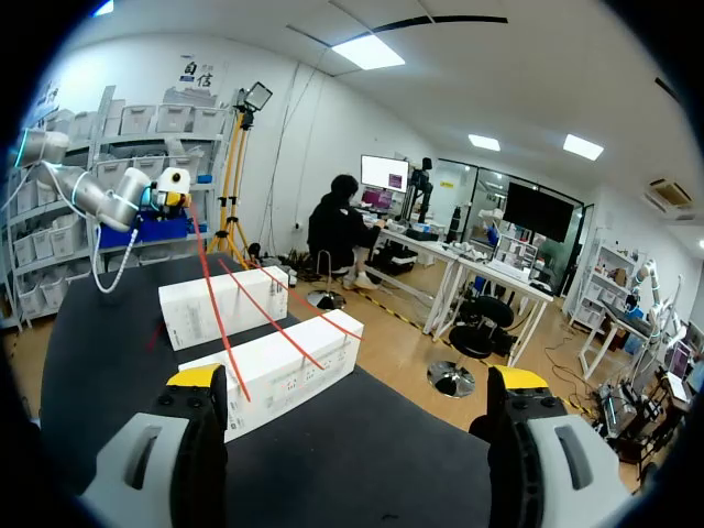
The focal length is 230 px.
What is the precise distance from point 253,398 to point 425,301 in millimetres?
2389

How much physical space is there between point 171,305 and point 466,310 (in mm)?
2611

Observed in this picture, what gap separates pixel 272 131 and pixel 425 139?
402.5 centimetres

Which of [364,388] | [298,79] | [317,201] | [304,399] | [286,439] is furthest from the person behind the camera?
[317,201]

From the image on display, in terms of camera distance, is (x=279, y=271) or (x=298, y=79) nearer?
(x=279, y=271)

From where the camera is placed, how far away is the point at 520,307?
2762 millimetres

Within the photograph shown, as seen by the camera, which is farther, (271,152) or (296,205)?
(296,205)

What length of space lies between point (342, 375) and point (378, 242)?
3.036m

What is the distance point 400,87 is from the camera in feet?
8.021

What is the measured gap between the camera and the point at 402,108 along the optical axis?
128.28 inches

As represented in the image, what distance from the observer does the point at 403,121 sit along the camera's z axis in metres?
4.001

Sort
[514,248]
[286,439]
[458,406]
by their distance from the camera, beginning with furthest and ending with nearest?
1. [514,248]
2. [458,406]
3. [286,439]

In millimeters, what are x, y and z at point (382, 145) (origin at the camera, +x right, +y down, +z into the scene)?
(443, -2236, 3774)

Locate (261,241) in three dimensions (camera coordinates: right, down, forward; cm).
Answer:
(-118.7, -34.1, 267.2)

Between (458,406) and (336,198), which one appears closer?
(458,406)

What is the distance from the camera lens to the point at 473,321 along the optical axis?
226.1cm

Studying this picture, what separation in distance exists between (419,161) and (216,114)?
4.692 m

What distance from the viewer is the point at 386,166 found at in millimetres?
2322

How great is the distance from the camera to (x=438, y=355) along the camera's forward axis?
5.519 ft

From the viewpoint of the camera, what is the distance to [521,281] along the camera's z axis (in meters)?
1.394

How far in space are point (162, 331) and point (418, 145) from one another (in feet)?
18.341

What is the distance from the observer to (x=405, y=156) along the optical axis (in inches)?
175.09

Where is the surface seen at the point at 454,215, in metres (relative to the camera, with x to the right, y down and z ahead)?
(2.116, -1.180, 4.662)
